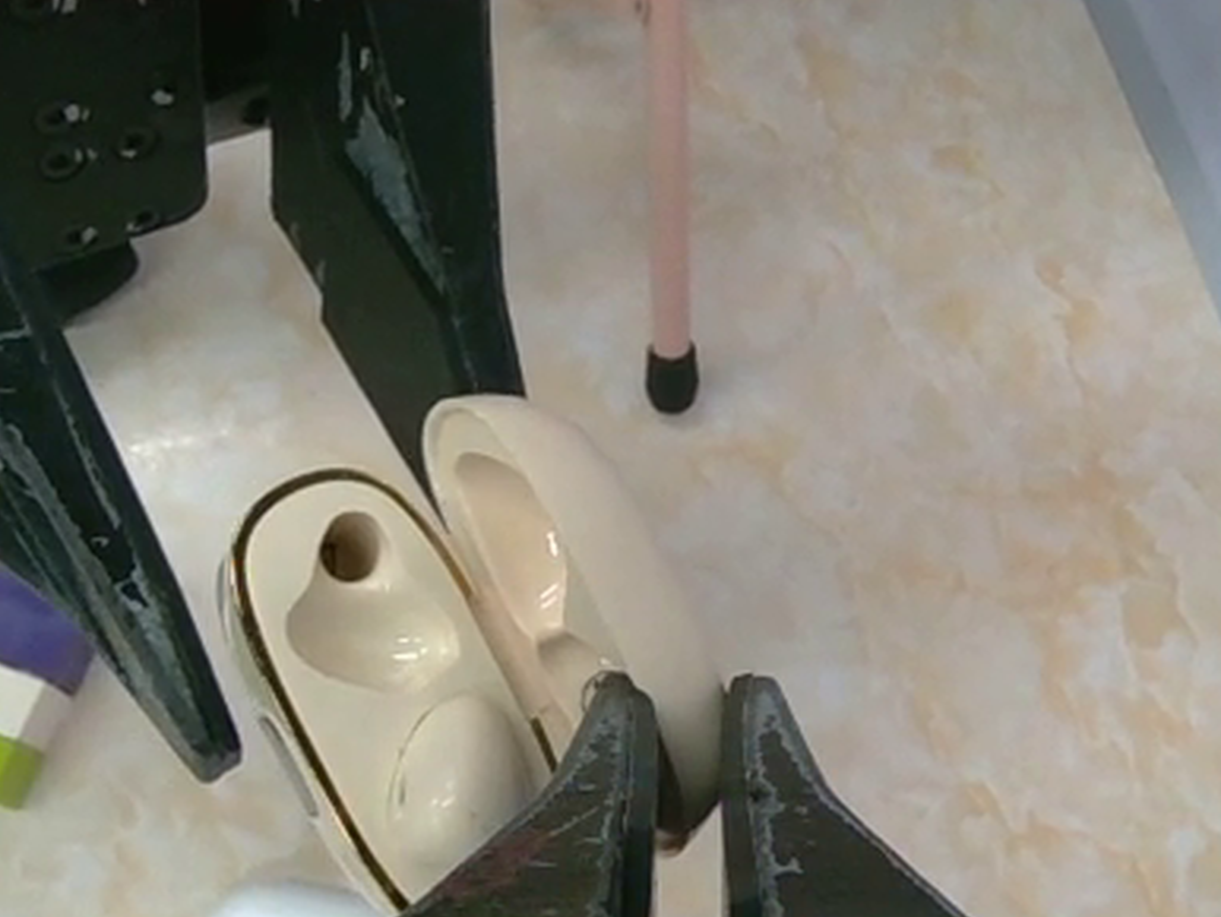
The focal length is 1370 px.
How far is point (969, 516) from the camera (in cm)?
52.5
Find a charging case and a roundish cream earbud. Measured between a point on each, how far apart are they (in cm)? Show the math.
Charging case: pixel (425, 637), depth ≈ 14.8 cm
Roundish cream earbud: pixel (472, 769), depth ≈ 14.1 cm
Gap in the image plane ≈ 1.5 cm
Depth gap = 14.8 − 14.1 = 0.7 cm
Distance = √(gap in the image plane² + depth gap²) = √(1.5² + 0.7²) = 1.7 cm
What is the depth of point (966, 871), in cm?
48.5
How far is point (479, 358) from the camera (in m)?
0.162
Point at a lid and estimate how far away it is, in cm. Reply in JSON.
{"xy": [574, 580], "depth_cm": 13.9}
